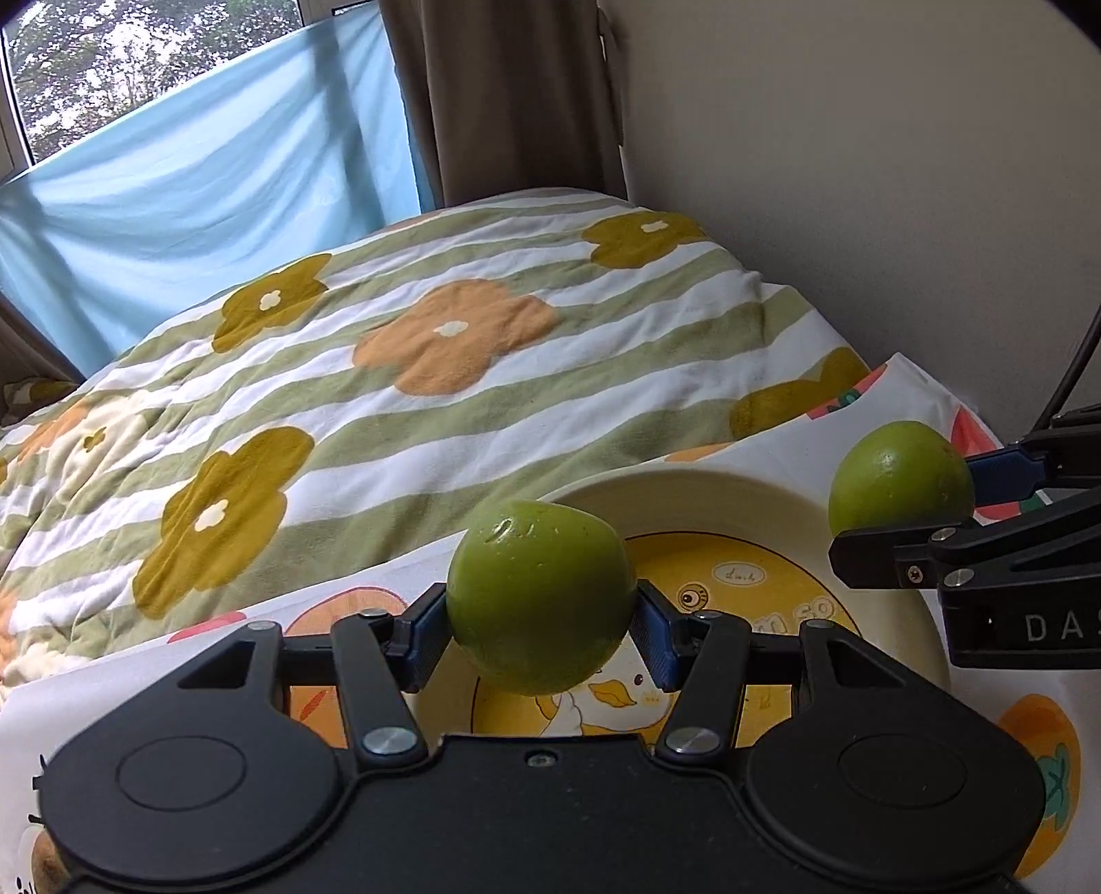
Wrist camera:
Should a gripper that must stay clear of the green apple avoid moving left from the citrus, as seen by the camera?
yes
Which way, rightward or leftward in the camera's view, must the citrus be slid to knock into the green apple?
leftward
